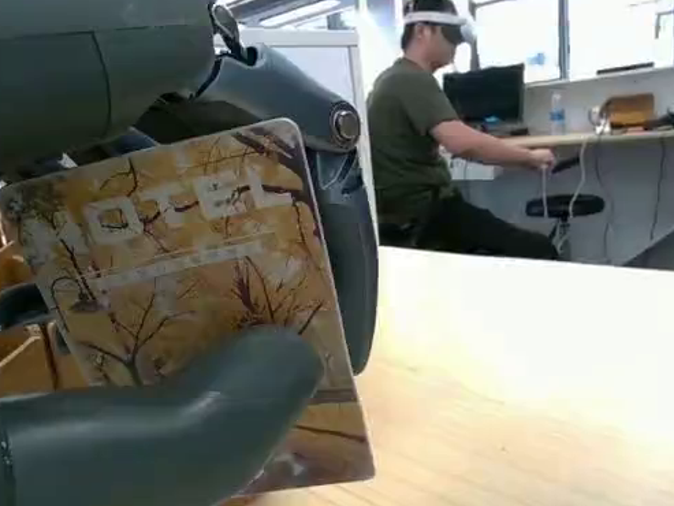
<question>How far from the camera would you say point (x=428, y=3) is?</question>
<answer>Roughly 1858 millimetres.</answer>
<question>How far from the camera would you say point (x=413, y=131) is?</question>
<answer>Roughly 1811 millimetres.</answer>
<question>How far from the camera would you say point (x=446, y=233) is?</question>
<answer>Roughly 1856 millimetres.</answer>
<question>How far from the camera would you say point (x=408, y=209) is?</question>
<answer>Roughly 1850 millimetres.</answer>
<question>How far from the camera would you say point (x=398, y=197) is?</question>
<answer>Roughly 1843 millimetres.</answer>
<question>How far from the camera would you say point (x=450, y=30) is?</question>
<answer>Roughly 1854 millimetres.</answer>
